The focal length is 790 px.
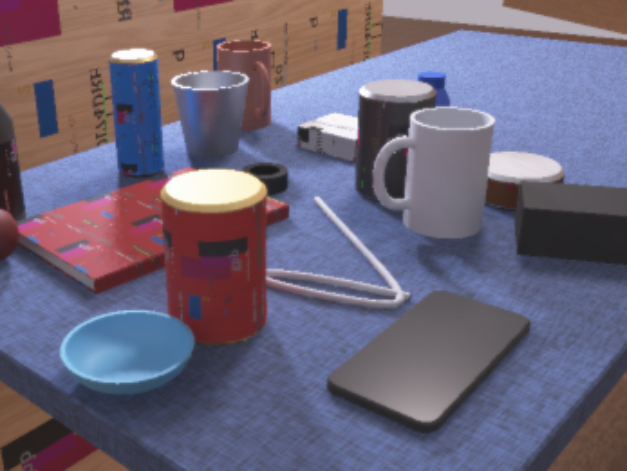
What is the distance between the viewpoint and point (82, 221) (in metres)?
0.722

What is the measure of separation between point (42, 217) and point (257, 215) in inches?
11.51

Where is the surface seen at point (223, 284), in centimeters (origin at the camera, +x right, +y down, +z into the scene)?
(-6.3, 3.3, 53.8)

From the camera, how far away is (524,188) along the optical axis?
73.4 cm

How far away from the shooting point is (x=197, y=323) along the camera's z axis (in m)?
0.551

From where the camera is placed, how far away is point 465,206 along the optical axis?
2.388ft

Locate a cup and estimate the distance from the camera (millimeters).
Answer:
[210, 110], 898 millimeters

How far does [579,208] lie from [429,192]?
0.121 m

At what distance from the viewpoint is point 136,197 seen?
30.60 inches

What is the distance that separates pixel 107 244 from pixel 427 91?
13.38 inches

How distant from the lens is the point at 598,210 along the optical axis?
691 mm

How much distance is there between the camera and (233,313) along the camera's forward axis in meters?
0.550

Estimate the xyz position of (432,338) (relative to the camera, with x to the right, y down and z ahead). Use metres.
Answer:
(0.080, 0.071, 0.567)

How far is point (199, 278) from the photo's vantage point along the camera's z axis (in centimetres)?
53.5
